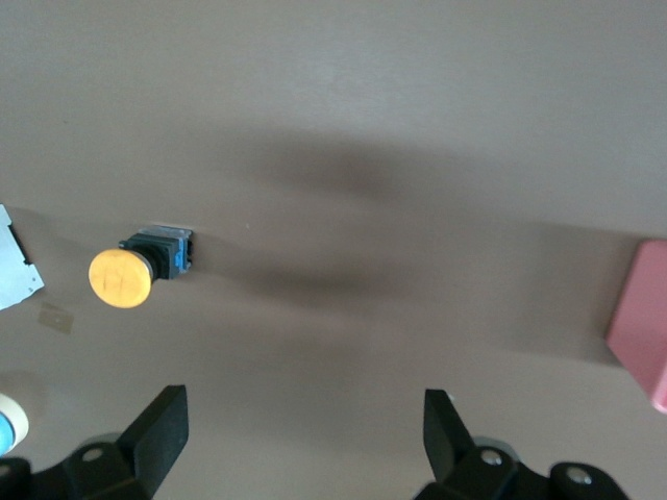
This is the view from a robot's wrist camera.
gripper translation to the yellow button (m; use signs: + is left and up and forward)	0.122, 0.036, 0.089
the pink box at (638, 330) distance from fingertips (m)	0.264
